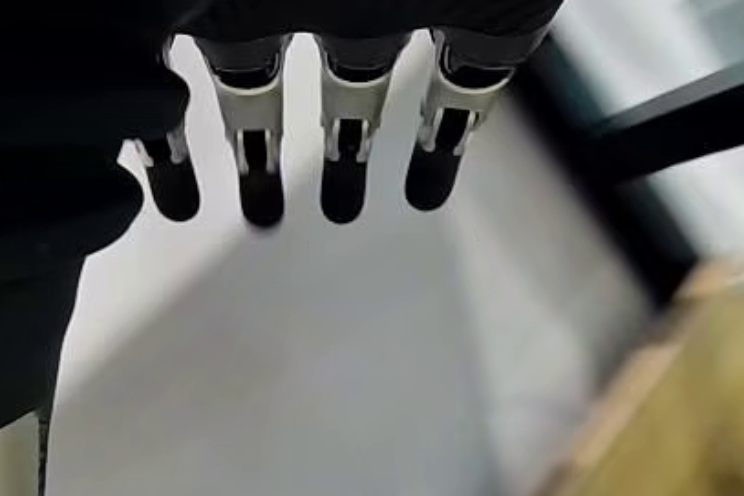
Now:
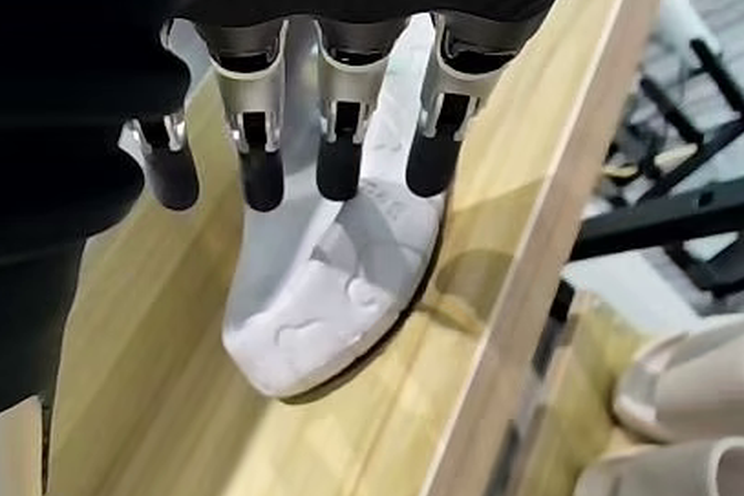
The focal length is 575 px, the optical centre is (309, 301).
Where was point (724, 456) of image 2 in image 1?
out of view
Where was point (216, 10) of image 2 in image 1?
on the gripper
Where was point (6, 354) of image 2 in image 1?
on the gripper
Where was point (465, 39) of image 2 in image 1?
on the gripper
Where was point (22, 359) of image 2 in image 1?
on the gripper
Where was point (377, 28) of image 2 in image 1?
on the gripper
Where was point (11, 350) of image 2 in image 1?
on the gripper
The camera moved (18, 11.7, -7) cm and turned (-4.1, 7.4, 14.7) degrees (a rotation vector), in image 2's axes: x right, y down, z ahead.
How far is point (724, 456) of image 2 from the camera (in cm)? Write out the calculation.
Same point in image 1: out of view, so can't triangulate
Depth ≈ 31.4 cm
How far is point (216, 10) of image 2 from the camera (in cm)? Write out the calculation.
Same point in image 1: it moves with the camera, so can't triangulate
Depth ≈ 8.5 cm
